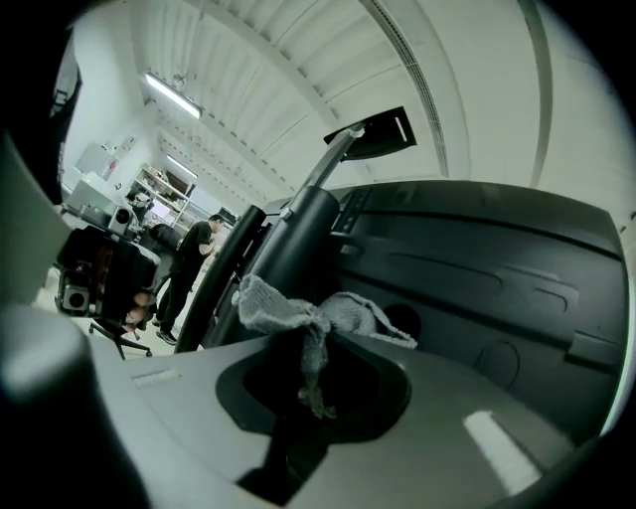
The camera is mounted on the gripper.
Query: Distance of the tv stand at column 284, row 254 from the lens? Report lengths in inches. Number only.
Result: 5.1
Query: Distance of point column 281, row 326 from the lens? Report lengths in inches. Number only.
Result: 3.3
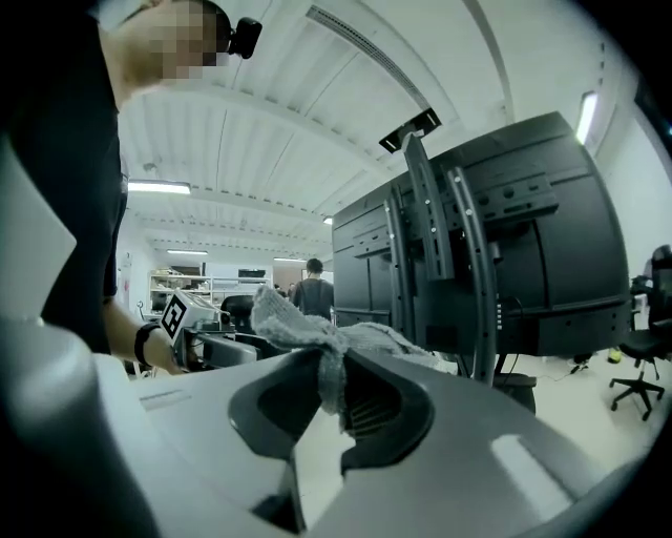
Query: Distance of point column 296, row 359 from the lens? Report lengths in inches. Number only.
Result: 3.1
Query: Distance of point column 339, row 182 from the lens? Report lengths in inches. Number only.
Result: 91.0
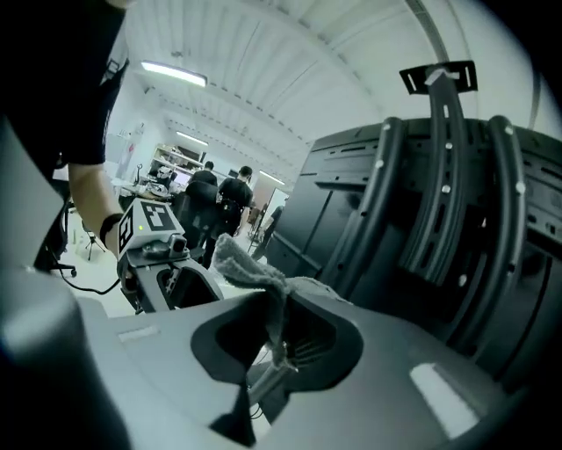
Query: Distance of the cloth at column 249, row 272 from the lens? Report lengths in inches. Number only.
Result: 3.4
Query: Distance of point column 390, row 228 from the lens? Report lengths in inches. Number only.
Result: 9.2
